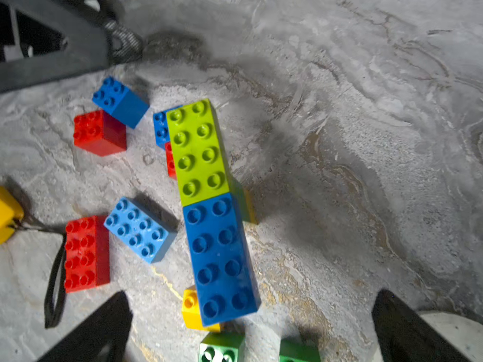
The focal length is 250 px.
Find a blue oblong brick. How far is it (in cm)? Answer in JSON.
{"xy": [220, 259], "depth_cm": 14.3}
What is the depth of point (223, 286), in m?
0.139
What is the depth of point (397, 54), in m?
0.259
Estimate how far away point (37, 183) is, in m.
0.289
